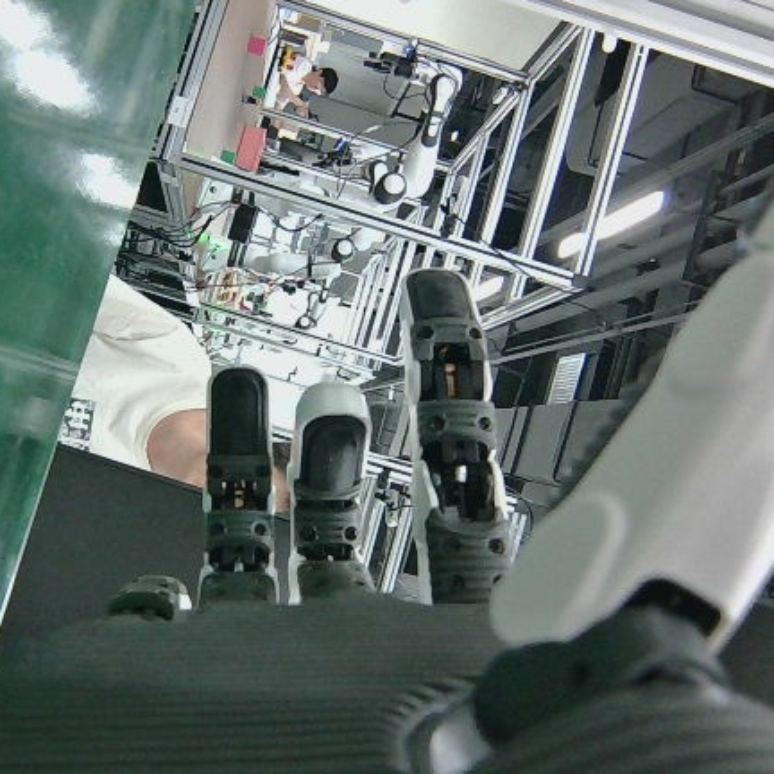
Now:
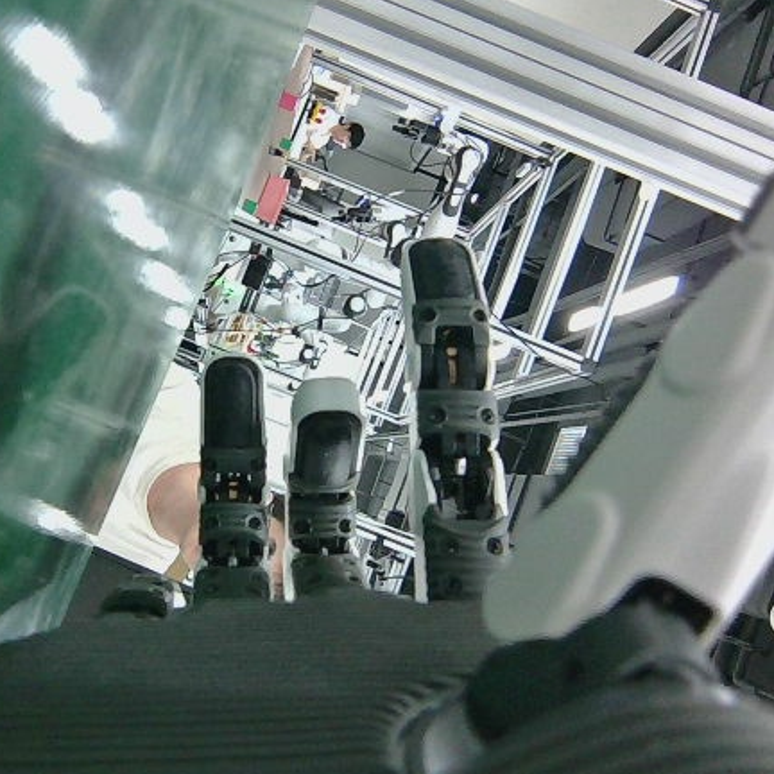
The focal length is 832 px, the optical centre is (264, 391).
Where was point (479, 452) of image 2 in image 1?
moved
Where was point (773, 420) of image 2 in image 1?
moved
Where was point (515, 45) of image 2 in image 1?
out of view
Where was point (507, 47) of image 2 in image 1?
out of view
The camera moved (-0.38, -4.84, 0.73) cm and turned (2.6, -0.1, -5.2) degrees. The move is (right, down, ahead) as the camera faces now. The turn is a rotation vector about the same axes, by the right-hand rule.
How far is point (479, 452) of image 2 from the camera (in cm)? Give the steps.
In image 1: it moved, so can't triangulate
Depth: about 19.8 cm
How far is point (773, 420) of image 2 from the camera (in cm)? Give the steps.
In image 1: it moved, so can't triangulate
Depth: about 8.1 cm
